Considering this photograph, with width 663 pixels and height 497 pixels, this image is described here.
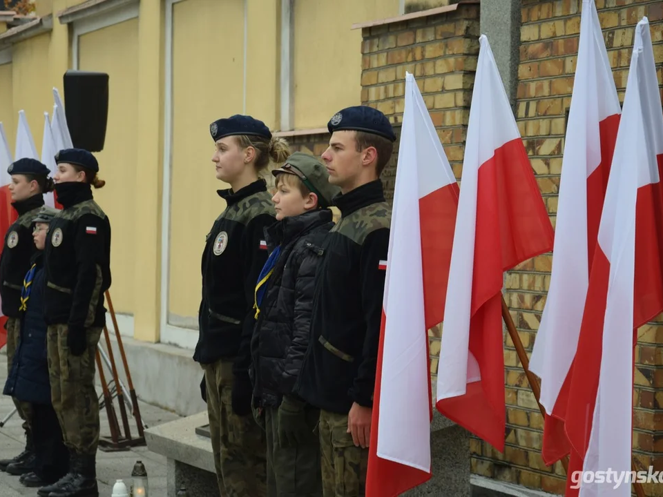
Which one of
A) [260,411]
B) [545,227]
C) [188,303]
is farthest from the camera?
[188,303]

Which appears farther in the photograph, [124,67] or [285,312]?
[124,67]

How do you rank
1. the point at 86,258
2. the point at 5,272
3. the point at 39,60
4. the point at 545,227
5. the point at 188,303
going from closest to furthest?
the point at 545,227
the point at 86,258
the point at 5,272
the point at 188,303
the point at 39,60

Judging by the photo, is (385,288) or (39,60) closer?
(385,288)

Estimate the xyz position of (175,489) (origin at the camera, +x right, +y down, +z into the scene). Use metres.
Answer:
(-0.86, 1.34, 10.79)

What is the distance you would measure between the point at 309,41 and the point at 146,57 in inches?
175

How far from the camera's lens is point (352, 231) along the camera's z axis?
23.7 feet

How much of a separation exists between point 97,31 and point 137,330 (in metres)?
3.76

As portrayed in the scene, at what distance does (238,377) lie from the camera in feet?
28.5

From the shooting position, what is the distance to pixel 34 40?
77.1ft

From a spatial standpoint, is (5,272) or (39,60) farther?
(39,60)

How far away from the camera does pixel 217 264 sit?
8956 mm

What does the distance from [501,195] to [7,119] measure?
1905cm

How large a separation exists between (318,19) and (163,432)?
4.36 m

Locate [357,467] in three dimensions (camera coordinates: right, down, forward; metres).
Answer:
(0.09, 0.80, 7.12)

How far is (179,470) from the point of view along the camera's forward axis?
35.3ft

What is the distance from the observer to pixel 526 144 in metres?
9.60

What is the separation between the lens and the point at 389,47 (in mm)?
11245

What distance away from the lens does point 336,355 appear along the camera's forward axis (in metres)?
7.13

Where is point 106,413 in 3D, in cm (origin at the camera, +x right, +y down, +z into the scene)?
(-199, 145, 1713)

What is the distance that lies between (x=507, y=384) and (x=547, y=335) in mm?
3478

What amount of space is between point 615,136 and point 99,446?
28.3 feet

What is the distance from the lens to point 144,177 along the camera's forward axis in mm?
18716
